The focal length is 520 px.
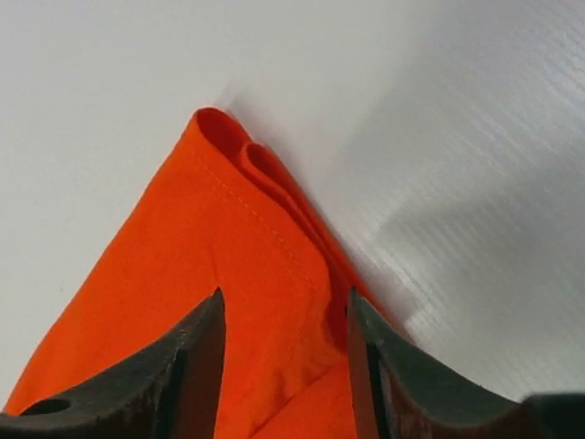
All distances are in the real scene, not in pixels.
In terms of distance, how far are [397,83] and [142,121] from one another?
0.422ft

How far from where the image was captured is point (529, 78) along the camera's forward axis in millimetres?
149

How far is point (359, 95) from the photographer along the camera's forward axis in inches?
7.13

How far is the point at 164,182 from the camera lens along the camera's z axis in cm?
23.6

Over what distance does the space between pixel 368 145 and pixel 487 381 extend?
0.09 metres

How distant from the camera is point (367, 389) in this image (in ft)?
0.38

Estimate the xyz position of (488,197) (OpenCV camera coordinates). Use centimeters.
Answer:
(6.1, -0.7, 16.0)

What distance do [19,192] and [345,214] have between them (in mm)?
228

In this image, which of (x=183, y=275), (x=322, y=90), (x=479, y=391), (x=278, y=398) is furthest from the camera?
(x=183, y=275)

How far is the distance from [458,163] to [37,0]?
0.798 feet

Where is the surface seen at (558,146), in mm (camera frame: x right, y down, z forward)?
(77, -21, 147)

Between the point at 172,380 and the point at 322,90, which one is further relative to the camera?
the point at 322,90

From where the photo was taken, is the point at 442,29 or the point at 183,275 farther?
the point at 183,275

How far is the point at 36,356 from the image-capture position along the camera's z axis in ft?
1.08

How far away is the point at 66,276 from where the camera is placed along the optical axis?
0.30 meters

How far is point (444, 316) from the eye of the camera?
173 mm

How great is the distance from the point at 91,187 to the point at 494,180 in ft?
0.68

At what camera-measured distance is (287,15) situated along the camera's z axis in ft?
0.64

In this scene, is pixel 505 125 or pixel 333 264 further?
pixel 333 264

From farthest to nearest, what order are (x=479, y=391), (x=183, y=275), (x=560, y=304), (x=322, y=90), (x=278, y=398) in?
(x=183, y=275) → (x=278, y=398) → (x=322, y=90) → (x=560, y=304) → (x=479, y=391)

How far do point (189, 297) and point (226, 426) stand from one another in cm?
6.2

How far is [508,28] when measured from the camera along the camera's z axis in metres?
0.15

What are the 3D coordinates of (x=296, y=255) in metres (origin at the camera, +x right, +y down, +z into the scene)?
(0.002, 0.014, 0.201)
